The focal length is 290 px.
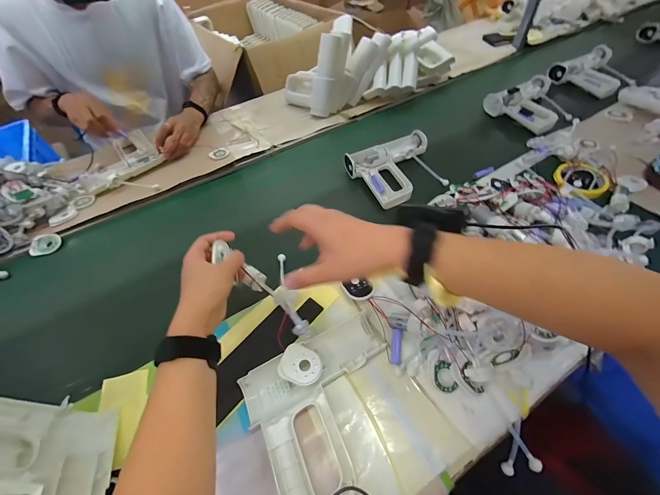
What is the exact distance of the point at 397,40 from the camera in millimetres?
888

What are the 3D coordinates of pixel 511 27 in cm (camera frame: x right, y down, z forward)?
(80.8, -98.1, 127.6)

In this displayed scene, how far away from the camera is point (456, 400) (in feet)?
1.252

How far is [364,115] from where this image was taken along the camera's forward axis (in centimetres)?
87.6

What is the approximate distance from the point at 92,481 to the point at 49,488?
40 mm

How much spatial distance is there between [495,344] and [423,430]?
0.519ft

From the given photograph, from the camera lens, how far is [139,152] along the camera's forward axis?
79.6 cm

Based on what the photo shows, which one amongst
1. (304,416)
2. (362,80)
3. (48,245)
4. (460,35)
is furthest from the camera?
(460,35)

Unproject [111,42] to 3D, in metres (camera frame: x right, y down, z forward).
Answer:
(-0.612, -0.575, 0.801)

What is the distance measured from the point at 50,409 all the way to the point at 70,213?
51.9cm

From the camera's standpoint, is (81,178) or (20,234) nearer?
(20,234)

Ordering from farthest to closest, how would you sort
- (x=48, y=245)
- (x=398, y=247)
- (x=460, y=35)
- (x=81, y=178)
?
(x=460, y=35)
(x=81, y=178)
(x=48, y=245)
(x=398, y=247)

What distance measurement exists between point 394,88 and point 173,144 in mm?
675

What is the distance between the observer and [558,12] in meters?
1.512

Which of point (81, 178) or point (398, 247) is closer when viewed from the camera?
point (398, 247)

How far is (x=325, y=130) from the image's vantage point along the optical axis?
0.867 metres

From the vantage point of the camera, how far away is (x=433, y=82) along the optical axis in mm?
963

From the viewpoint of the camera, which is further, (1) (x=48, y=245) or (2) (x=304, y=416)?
(1) (x=48, y=245)

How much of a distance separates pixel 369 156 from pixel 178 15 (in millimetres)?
759

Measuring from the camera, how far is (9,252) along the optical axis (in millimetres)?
608

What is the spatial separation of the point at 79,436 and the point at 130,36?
99.1 centimetres

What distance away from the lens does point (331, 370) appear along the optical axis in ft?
1.361

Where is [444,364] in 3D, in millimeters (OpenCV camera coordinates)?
(159, 161, 396)
